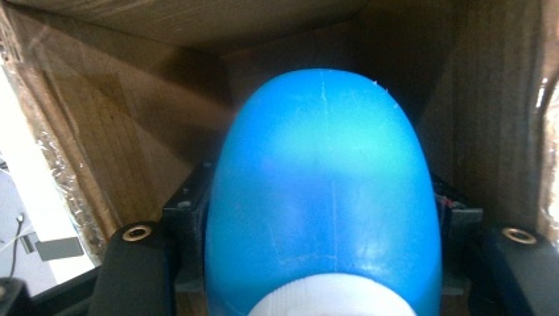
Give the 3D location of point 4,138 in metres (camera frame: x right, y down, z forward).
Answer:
(-0.247, -0.018, 0.256)

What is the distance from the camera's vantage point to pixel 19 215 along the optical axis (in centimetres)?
30.2

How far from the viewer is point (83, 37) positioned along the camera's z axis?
71mm

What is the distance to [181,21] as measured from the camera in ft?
0.30

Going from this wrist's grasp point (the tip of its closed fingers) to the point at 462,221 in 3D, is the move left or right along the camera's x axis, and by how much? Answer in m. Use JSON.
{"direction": "right", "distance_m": 0.038}

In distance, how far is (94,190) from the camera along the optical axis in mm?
67

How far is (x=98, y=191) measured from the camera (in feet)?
0.22

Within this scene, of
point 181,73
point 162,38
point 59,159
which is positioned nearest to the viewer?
point 59,159

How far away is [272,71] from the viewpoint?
209 mm

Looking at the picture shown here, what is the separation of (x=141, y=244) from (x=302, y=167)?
4.2 centimetres

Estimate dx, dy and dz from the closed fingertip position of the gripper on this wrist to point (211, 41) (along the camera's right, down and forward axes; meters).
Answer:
(-0.043, -0.066, 0.029)

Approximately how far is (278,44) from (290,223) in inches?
6.58

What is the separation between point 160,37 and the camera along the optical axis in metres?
0.11

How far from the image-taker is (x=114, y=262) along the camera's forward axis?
61mm

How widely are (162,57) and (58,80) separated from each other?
5.7 centimetres

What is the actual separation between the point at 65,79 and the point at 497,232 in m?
0.10

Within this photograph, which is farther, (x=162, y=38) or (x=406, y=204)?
(x=162, y=38)

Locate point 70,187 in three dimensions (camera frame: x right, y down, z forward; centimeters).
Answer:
(-4.6, 0.6, 6.2)

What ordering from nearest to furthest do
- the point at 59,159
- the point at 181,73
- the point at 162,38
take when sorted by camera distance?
the point at 59,159 < the point at 162,38 < the point at 181,73

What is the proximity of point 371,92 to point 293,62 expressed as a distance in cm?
13.6

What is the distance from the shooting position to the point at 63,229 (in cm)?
27.8

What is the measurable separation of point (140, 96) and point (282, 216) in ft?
0.20

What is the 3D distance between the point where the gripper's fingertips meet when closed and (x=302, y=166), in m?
0.04

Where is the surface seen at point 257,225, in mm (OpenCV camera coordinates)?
(-5, 16, 69)

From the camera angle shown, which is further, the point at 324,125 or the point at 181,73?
the point at 181,73

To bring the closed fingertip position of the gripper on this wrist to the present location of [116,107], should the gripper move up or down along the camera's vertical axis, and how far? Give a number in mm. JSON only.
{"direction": "up", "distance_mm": 22}
